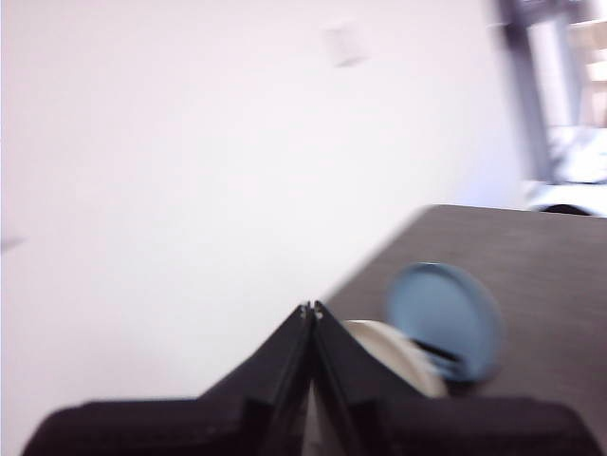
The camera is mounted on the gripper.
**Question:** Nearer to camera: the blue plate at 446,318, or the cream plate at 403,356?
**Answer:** the cream plate

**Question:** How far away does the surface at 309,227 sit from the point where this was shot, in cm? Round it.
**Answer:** 102 cm

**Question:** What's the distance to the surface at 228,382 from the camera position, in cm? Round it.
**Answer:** 8 cm

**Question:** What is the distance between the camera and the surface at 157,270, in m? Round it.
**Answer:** 0.79 m

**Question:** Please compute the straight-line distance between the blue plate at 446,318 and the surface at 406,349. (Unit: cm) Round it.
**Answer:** 17 cm

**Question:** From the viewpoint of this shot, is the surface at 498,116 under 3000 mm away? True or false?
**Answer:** true

